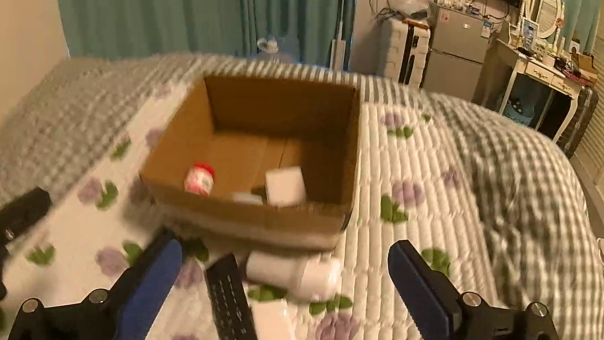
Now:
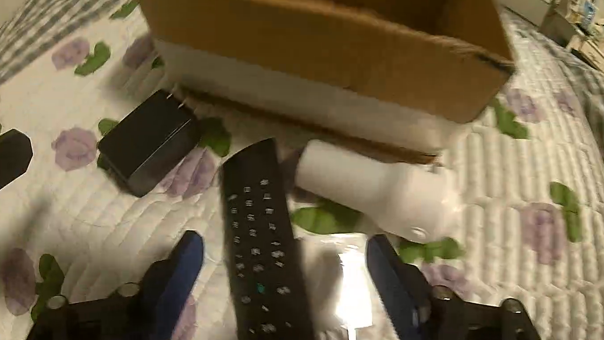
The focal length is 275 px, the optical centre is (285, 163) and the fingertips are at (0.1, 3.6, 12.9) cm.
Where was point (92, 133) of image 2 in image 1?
[119, 250]
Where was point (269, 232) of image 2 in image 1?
[234, 303]
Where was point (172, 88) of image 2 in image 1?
[167, 223]
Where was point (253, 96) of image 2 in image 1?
[217, 230]
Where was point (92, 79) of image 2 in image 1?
[110, 212]
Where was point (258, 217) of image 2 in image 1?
[227, 296]
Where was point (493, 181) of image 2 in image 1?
[376, 256]
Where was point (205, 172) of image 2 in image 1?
[196, 272]
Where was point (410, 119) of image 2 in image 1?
[302, 238]
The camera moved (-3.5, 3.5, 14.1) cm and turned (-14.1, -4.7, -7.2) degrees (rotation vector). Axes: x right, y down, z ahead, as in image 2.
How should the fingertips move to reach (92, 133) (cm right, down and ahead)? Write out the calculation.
Match in image 1: (119, 250)
Lens distortion: too large to triangulate
Depth by eye ≈ 18.5 cm
Right of the camera ≈ -15.9 cm
Down from the camera ≈ -2.5 cm
Offset = (right, down, depth) - fingertips = (-15.9, -2.5, 18.5) - (0.1, 3.6, 12.9) = (-16.0, -6.1, 5.6) cm
Between the fingers? no
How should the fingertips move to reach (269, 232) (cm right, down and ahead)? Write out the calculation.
Match in image 1: (234, 303)
Lens distortion: too large to triangulate
Depth by eye ≈ 14.1 cm
Right of the camera = (x - centre x) · depth / focal length = (269 - 285) · 14.1 / 275 = -0.8 cm
Down from the camera = (y - centre y) · depth / focal length = (232 - 163) · 14.1 / 275 = 3.5 cm
Offset = (right, down, depth) - fingertips = (-0.8, 3.5, 14.1) - (0.1, 3.6, 12.9) = (-0.9, -0.1, 1.2) cm
Between the fingers? maybe
